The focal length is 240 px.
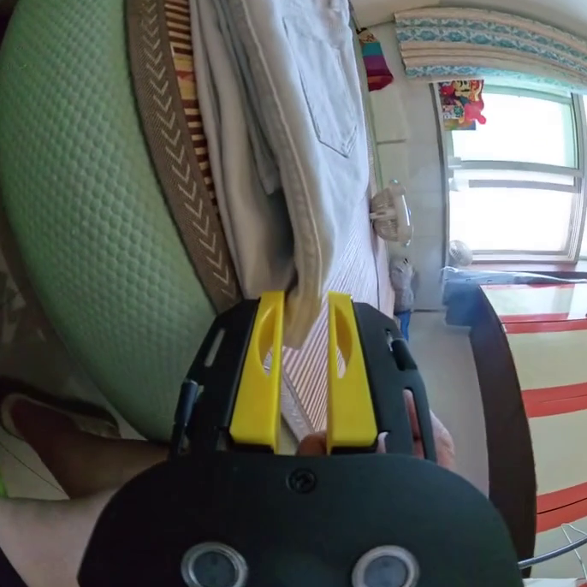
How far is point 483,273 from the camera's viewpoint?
2436 millimetres

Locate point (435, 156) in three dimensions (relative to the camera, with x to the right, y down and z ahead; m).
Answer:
(1.615, -1.597, 2.213)

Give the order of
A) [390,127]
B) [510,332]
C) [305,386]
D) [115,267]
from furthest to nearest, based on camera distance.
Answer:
[390,127], [510,332], [305,386], [115,267]

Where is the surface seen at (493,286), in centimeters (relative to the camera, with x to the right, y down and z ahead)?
(232.2, -9.4, 220.6)

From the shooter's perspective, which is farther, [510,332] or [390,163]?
[390,163]

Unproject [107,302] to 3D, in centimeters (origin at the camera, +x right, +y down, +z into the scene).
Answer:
(-16.2, 0.7, 17.3)

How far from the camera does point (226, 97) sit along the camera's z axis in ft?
0.618

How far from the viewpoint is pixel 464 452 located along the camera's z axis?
5.061 feet

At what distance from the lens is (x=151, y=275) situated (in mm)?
184

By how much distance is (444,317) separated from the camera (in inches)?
120.71

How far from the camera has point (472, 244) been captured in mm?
2834

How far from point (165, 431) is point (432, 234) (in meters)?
3.245

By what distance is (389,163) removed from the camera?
242.1 cm

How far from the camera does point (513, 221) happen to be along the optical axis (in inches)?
95.11

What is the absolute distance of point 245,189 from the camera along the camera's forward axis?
0.753 feet

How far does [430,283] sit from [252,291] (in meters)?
3.398

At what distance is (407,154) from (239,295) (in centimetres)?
293.5

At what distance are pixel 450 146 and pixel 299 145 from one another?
3.225m

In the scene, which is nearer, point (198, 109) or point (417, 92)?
point (198, 109)

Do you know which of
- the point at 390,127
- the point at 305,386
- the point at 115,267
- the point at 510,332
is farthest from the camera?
the point at 390,127

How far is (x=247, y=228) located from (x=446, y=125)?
3.242m

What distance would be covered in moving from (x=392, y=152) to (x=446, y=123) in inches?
32.46

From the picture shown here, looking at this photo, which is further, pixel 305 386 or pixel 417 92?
pixel 417 92
